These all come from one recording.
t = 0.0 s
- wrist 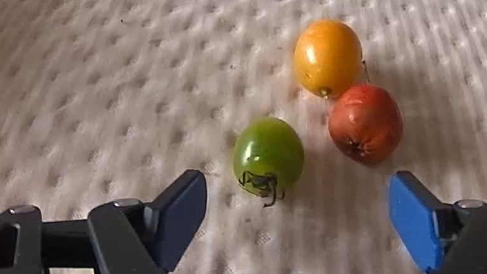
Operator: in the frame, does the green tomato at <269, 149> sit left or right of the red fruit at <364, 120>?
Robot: left
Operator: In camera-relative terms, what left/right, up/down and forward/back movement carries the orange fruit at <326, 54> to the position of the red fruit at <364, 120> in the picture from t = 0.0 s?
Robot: right by 0.014 m; down by 0.026 m; back by 0.025 m
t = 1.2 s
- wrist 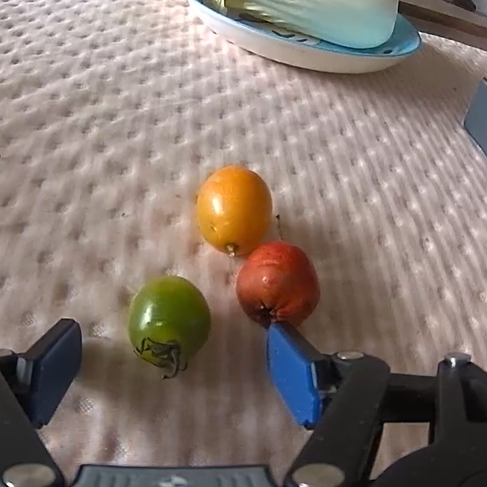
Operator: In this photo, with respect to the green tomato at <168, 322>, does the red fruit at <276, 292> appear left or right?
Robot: right
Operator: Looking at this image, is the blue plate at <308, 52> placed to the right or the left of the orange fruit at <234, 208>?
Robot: right
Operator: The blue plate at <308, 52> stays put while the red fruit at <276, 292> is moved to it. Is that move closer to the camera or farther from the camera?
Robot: farther
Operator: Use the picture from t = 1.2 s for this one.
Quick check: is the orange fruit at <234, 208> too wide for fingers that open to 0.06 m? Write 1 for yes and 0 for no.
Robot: 0
